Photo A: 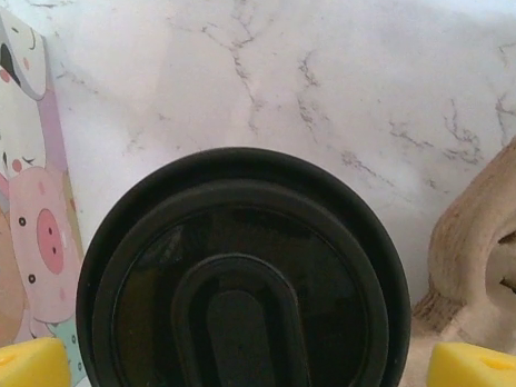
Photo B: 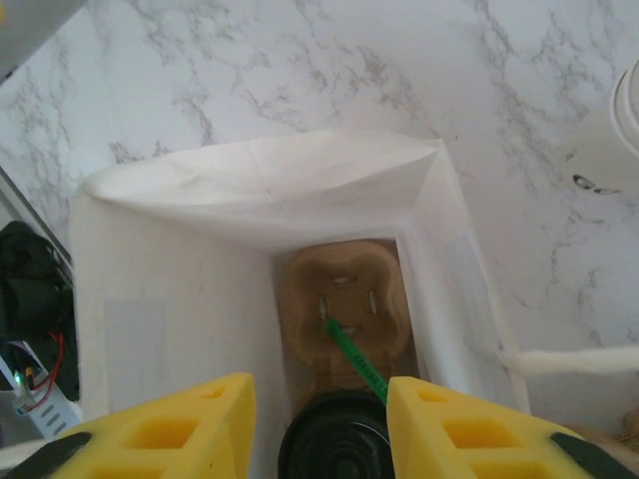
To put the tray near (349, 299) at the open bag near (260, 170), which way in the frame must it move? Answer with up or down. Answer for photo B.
Up
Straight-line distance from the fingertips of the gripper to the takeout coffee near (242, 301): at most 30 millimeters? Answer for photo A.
Yes
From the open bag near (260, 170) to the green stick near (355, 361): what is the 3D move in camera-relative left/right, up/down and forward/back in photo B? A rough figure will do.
45 millimeters right; 111 millimeters down; 165 millimeters forward
